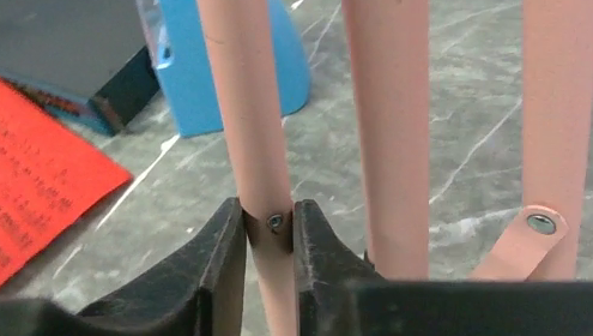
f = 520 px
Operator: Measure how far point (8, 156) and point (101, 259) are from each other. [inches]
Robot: 6.6
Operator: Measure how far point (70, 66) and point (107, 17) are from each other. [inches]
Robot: 2.8
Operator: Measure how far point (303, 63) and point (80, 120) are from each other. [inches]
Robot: 8.0
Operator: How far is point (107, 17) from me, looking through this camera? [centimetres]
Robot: 48.5
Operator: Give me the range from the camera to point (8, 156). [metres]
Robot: 0.447
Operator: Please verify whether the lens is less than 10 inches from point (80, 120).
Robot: no
